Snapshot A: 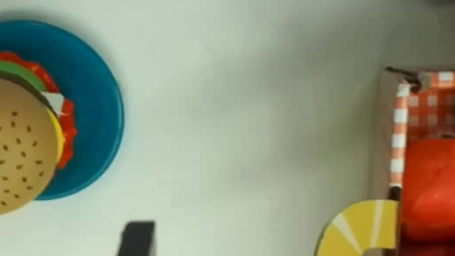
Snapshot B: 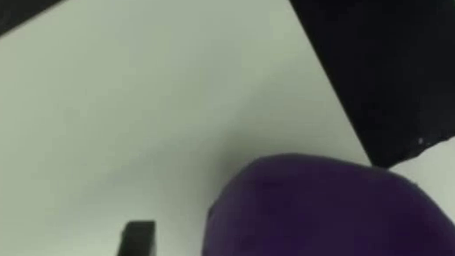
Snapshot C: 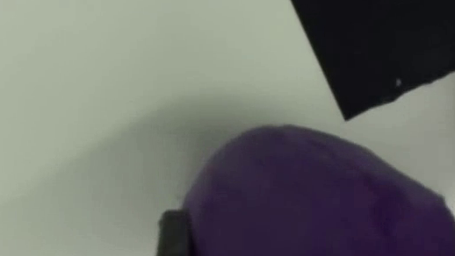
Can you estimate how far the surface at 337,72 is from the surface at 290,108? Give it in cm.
1.7
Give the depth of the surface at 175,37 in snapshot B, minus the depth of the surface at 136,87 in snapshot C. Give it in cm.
3.6
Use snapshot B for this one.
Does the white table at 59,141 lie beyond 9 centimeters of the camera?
Yep.
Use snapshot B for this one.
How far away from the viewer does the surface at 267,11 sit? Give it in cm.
22.5
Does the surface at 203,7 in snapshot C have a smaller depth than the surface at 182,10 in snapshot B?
Yep.
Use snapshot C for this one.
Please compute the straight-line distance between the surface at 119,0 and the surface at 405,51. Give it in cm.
8.4
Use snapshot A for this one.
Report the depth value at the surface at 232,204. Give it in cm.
38.1
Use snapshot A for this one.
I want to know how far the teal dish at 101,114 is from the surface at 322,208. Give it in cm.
14.3
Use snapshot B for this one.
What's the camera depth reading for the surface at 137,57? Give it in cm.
22.5
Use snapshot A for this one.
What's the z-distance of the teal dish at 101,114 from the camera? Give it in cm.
34.9
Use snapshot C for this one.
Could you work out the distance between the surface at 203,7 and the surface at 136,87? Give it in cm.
3.0
